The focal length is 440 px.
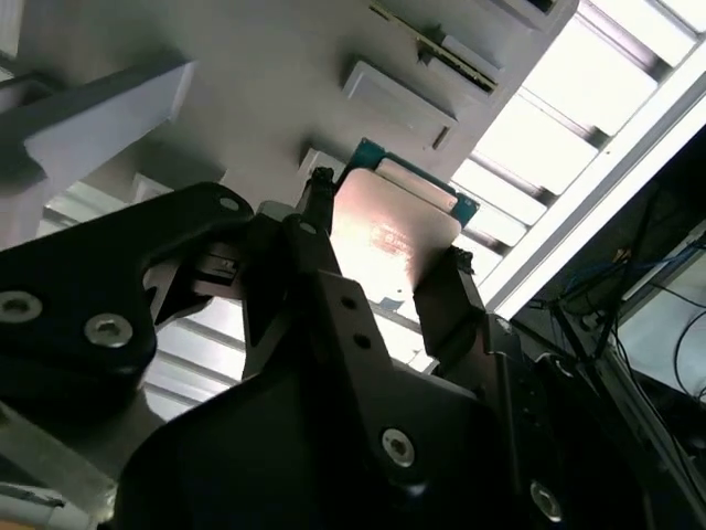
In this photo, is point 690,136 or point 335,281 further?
point 690,136

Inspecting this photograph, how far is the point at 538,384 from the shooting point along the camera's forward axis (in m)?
0.095

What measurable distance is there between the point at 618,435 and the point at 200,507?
84 millimetres

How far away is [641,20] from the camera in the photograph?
0.201 meters

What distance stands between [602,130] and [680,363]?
4.629ft

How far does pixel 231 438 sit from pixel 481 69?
0.596 ft

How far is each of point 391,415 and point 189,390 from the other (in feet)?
1.057

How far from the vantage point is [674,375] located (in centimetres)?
132.5

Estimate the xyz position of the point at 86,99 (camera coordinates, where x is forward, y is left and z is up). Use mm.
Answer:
(138, 84, 52)

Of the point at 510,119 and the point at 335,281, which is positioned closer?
the point at 335,281

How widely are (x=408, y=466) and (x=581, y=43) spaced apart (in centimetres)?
22.2

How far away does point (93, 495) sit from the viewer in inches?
2.24

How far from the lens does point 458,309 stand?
12.9 centimetres

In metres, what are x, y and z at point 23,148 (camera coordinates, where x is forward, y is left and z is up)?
(0.106, 0.080, 0.028)

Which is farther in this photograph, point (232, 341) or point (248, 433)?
point (232, 341)

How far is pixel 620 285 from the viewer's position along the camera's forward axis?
1057 mm

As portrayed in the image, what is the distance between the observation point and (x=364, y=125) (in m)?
0.223

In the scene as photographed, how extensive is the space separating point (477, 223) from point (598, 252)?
118.2 centimetres

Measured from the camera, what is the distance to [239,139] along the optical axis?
0.230 meters

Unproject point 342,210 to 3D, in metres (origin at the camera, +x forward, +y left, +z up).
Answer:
(0.143, 0.003, 0.017)

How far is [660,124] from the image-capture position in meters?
0.227

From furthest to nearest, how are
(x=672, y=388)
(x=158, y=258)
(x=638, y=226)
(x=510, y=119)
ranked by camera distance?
(x=672, y=388), (x=638, y=226), (x=510, y=119), (x=158, y=258)

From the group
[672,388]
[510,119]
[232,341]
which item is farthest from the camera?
[672,388]
